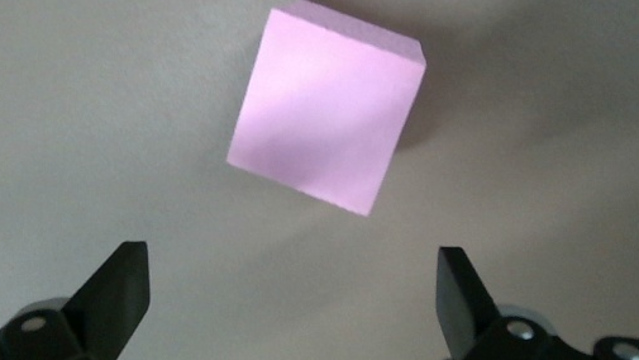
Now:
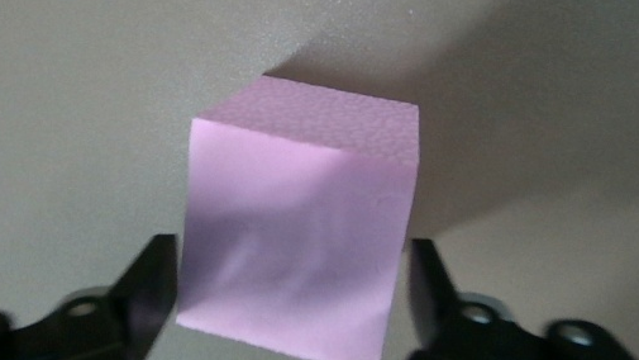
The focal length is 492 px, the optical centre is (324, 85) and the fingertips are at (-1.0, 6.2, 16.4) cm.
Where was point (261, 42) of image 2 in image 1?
out of view
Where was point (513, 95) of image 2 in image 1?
[491, 46]
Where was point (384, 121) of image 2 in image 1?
[398, 42]
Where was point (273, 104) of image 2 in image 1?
[320, 15]
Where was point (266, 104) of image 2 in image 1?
[315, 14]
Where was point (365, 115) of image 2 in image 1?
[384, 36]
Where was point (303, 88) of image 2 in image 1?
[336, 13]
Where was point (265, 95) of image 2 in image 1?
[311, 10]
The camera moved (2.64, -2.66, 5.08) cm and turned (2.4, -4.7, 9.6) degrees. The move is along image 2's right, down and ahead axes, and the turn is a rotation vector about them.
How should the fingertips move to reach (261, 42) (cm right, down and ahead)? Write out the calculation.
Match in image 1: out of view, so can't triangulate
Depth ≈ 18.3 cm
Right of the camera = (x − centre x) × depth / focal length = (261 − 324) × 18.3 / 492 = -2.3 cm
Down from the camera = (y − centre y) × depth / focal length = (42 − 85) × 18.3 / 492 = -1.6 cm
Offset = (right, down, depth) − fingertips = (-2.3, -1.6, 18.3) − (-1.0, 6.2, 16.4) = (-1.3, -7.8, 1.9) cm
Between the fingers? no
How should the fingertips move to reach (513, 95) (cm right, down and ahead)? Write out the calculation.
Match in image 1: (491, 46)
Lens distortion: small
Without the rotation = (491, 46) rotated by (-2.4, 4.7, -9.6) degrees = (529, 34)
Disparity in y = 34 − 95 = -61 px
Pixels from centre = 34 − 85 = -51 px
Depth = (focal length × move down − pixels from centre × move ahead) / disparity = (492 × (-2.66) − (-51) × 5.08) / (-61) = (-1308.72 − (-259.08)) / (-61) = -1049.64 / (-61) = 17.2 cm
Right of the camera = (x − centre x) × depth / focal length = (513 − 324) × 17.2 / 492 = 6.6 cm
Down from the camera = (y − centre y) × depth / focal length = (95 − 85) × 17.2 / 492 = 0.3 cm
Offset = (right, down, depth) − fingertips = (6.6, 0.3, 17.2) − (-1.0, 6.2, 16.4) = (7.6, -5.9, 0.8) cm
Between the fingers? no
